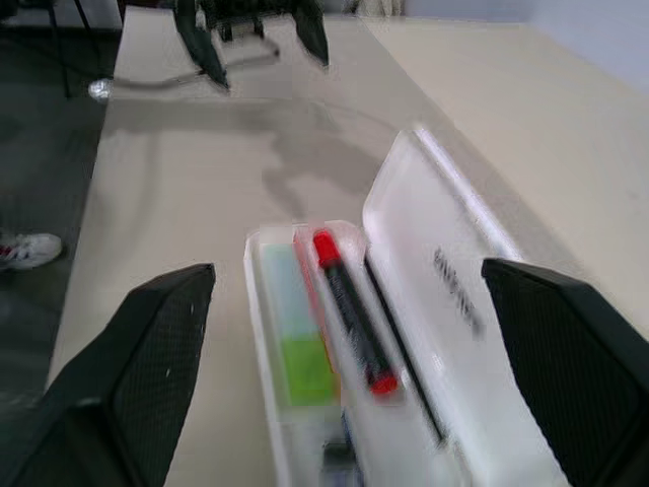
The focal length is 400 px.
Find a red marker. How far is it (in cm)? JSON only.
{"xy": [381, 380], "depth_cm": 22.0}
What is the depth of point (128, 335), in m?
0.063
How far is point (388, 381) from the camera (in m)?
0.221
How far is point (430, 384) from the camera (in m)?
0.223
